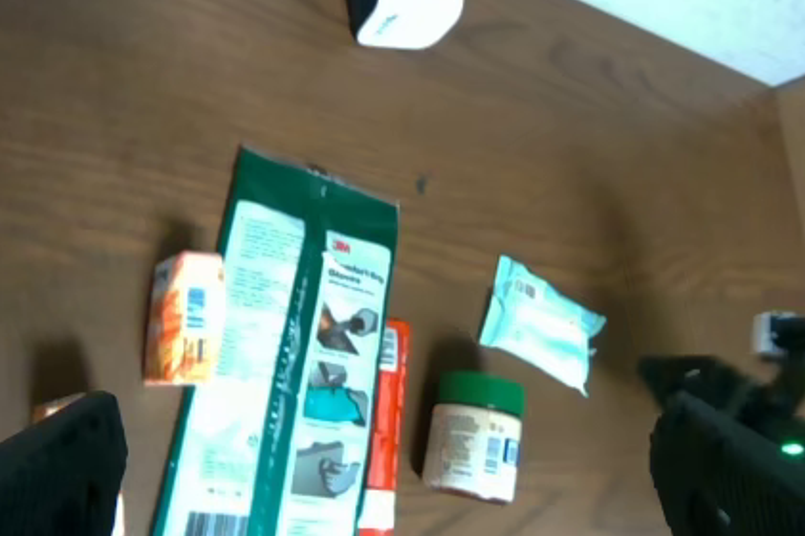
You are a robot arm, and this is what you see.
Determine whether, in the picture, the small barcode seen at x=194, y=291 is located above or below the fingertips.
In the picture, the small barcode seen at x=194, y=291 is above the fingertips.
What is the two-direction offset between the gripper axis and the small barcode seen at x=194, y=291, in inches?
The in-plane displacement from the gripper axis to the small barcode seen at x=194, y=291 amounts to 4.3 in left and 5.1 in down.
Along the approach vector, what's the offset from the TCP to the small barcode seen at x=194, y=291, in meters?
Looks like 0.229 m.
